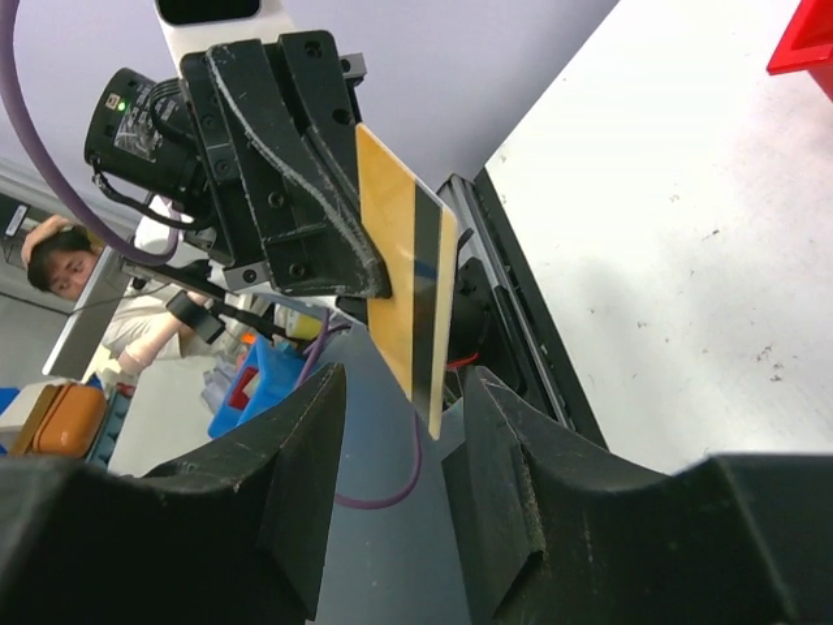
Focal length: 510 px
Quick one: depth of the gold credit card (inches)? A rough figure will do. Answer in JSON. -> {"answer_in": 5}
